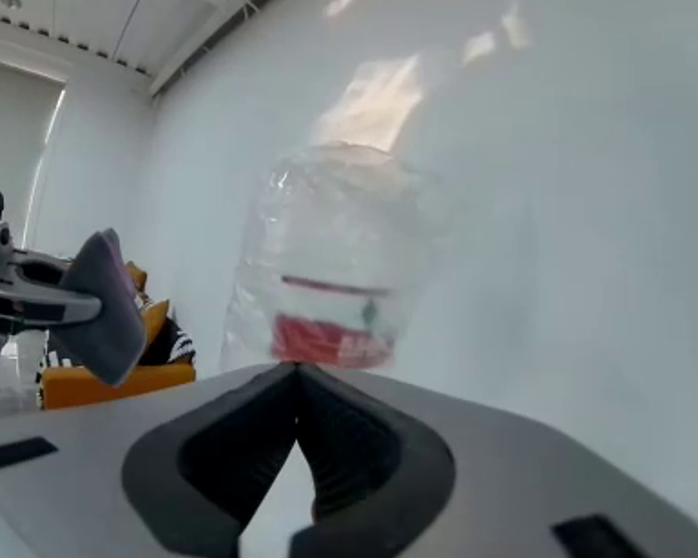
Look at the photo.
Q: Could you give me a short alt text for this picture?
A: A blurry wrist-camera view of a dark gripper in front of a clear plastic bag with red markings, in a white room.
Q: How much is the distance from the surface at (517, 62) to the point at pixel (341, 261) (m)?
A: Estimated: 0.66 m.
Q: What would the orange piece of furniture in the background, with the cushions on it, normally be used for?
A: It looks like a seat, so it would normally be used for sitting and relaxing.
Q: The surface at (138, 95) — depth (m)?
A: Depth: 2.04 m.
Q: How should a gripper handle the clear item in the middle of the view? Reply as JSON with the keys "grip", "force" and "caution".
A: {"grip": "pinch a fold of the thin plastic between the fingers", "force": "gentle but firm enough that it does not slip", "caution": "avoid tearing or puncturing the plastic"}
